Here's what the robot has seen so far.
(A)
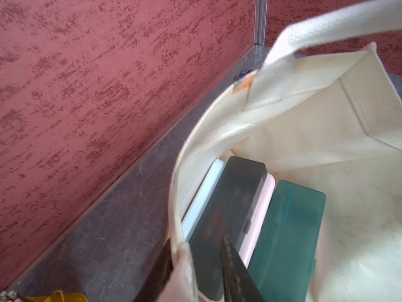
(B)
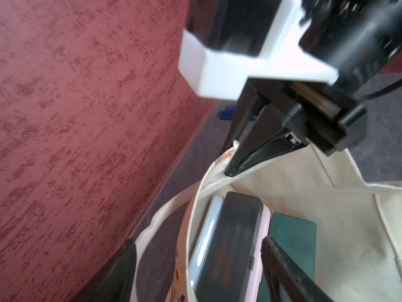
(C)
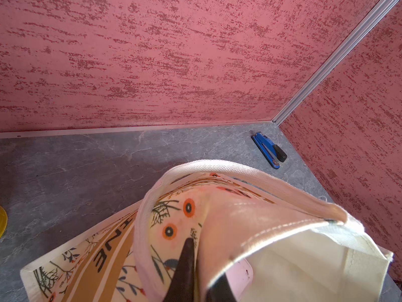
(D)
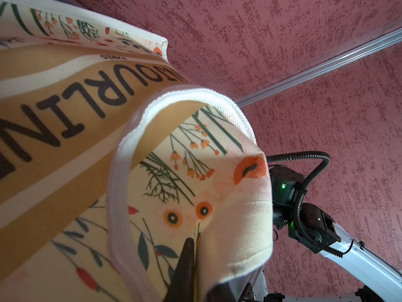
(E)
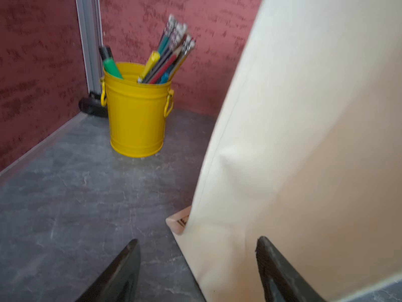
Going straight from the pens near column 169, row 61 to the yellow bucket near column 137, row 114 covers 8.3cm.
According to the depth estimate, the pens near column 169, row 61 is 21.9cm from the camera.
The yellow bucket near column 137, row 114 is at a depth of 24.2cm.
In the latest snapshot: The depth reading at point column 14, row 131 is 26.8cm.
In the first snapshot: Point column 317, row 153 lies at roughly 24.6cm from the camera.
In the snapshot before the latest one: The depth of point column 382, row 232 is 64.7cm.
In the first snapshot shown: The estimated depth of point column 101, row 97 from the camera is 39.5cm.
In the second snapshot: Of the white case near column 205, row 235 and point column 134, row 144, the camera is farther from point column 134, row 144.
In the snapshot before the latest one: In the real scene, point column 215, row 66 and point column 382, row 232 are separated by 85.2cm, point to point.
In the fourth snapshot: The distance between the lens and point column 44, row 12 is 16.2cm.
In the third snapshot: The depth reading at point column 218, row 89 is 54.8cm.
